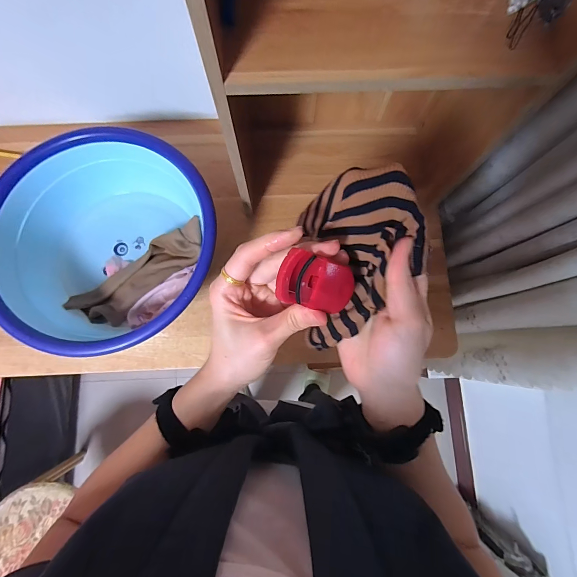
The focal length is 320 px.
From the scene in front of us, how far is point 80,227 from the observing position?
0.660 meters

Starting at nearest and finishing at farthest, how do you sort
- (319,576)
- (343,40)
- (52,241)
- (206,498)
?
(319,576), (206,498), (343,40), (52,241)

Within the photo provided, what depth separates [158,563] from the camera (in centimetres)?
19.6

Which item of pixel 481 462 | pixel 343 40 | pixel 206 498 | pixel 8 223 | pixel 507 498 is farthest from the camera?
pixel 481 462

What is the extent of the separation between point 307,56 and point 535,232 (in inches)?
16.85

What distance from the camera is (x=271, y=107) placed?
0.643 meters

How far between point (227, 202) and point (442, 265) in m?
0.471

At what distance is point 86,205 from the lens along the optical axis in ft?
2.128

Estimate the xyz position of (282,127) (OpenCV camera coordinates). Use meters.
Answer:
(-0.013, -0.347, 0.694)

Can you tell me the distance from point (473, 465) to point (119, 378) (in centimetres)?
146.9

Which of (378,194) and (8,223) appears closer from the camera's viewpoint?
(378,194)

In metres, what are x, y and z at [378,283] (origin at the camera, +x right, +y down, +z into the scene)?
(0.061, -0.003, 0.218)

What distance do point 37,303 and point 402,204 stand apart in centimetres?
64.0

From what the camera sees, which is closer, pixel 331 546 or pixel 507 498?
pixel 331 546

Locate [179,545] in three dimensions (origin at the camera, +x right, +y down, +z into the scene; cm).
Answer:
(-6.9, 16.3, 20.5)

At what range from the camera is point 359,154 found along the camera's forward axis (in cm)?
74.3

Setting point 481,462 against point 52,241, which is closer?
point 52,241

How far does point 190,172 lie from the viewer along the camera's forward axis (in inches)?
21.32

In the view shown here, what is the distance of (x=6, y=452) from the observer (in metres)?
1.005

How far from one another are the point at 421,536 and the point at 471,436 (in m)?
1.192

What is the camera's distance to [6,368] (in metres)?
0.607

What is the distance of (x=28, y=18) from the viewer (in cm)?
65.5

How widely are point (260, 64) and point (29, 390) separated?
124.4 cm
